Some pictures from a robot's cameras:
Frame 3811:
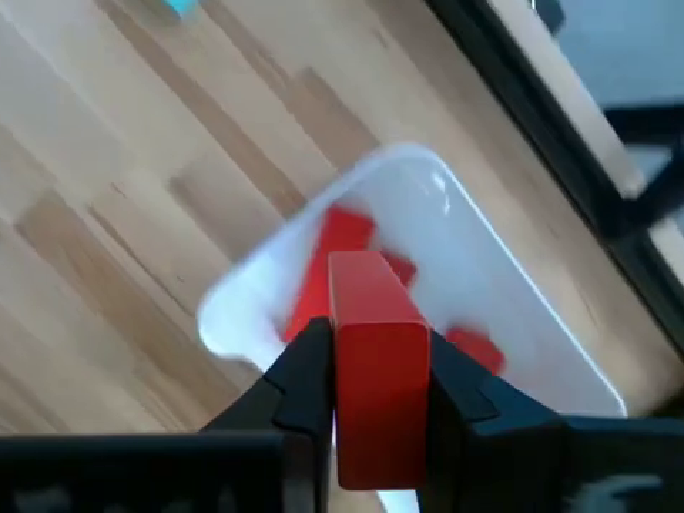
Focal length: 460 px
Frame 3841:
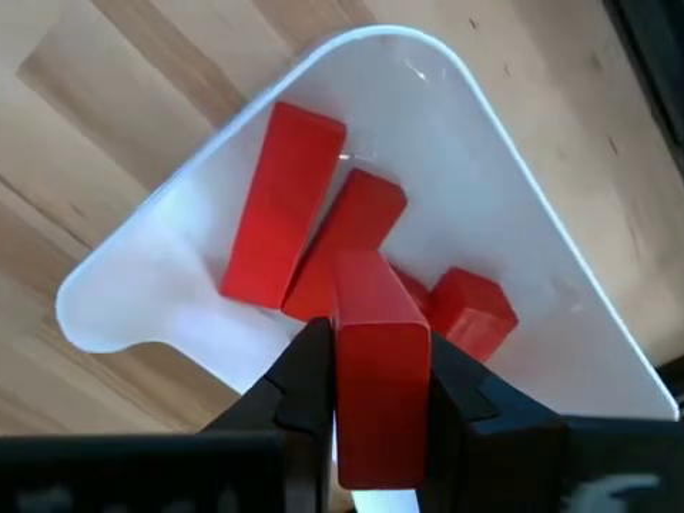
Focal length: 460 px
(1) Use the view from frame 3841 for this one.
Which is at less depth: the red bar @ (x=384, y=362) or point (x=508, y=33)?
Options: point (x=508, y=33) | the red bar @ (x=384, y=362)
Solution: the red bar @ (x=384, y=362)
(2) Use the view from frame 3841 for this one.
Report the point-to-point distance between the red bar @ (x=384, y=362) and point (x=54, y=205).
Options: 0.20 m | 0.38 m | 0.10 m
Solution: 0.20 m
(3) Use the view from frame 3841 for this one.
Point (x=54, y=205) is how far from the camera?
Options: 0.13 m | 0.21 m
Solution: 0.21 m
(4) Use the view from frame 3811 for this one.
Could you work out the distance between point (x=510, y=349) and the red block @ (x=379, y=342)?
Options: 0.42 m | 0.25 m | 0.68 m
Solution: 0.25 m
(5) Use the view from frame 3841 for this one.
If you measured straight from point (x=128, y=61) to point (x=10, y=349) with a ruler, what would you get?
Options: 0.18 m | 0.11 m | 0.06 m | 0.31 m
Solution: 0.18 m
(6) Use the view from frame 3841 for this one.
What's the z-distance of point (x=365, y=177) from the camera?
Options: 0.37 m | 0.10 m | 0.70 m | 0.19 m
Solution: 0.19 m
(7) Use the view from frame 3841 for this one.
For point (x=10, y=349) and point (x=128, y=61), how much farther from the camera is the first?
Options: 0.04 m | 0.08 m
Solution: 0.08 m
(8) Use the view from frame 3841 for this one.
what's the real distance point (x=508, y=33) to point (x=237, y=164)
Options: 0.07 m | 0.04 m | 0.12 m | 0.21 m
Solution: 0.12 m
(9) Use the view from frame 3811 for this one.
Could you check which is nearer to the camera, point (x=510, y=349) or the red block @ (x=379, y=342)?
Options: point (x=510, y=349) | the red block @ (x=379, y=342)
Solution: the red block @ (x=379, y=342)
